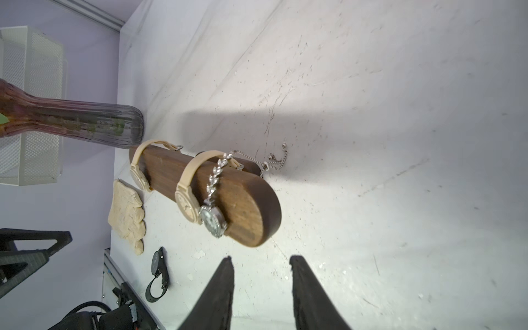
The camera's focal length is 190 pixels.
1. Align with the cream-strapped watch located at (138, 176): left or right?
Left
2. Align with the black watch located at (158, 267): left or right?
Left
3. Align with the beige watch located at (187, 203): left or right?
Left
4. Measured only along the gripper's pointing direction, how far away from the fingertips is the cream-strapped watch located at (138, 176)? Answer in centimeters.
13.2 centimeters
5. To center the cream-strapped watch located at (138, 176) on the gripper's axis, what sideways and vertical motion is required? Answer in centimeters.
Left 15.3 centimeters, down 3.1 centimeters
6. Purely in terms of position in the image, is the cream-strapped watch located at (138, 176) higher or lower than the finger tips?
Higher
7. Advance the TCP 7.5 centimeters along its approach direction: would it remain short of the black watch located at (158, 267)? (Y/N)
Y
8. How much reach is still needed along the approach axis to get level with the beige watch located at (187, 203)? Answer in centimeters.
6.4 centimeters
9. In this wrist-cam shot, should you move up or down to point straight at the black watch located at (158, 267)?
Down
